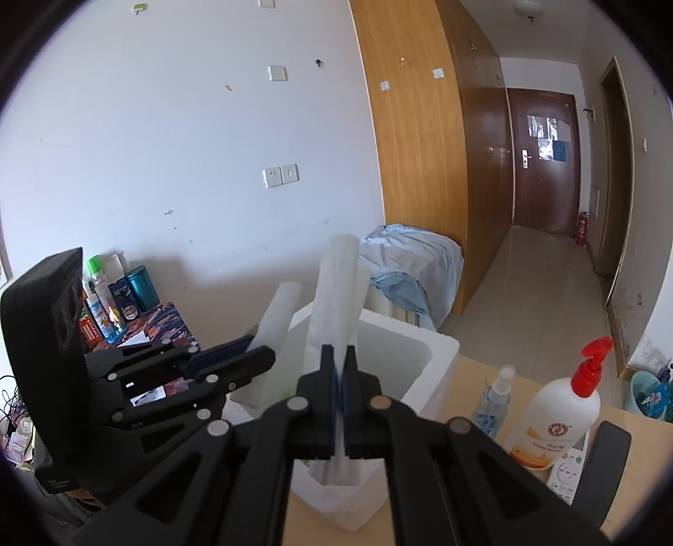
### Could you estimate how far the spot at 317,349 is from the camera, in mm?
Roughly 140 millimetres.

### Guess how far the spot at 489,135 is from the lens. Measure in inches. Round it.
The depth is 60 inches.

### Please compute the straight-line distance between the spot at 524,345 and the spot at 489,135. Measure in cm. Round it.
Somewhere around 158 centimetres.

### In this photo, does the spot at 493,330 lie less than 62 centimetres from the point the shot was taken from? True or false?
false

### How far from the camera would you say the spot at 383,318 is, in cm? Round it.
About 26 centimetres.

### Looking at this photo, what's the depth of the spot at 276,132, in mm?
Approximately 995 millimetres.

